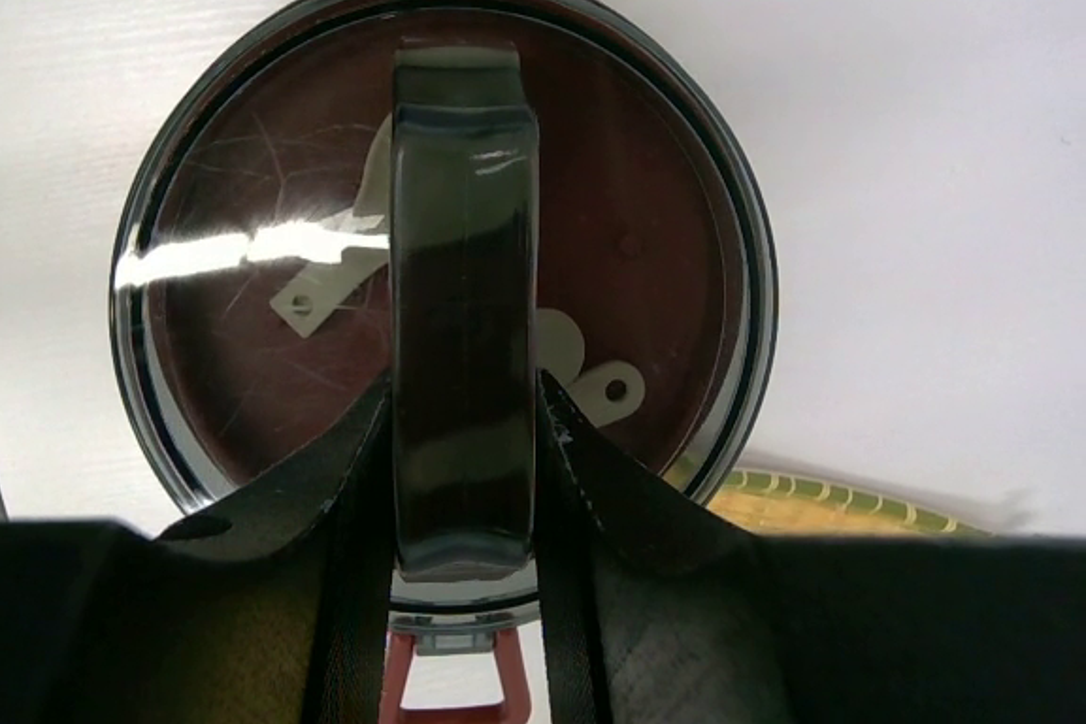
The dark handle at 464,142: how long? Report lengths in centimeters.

9.2 cm.

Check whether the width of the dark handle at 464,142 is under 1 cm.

No.

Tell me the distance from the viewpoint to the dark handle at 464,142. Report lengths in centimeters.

11.6 cm.

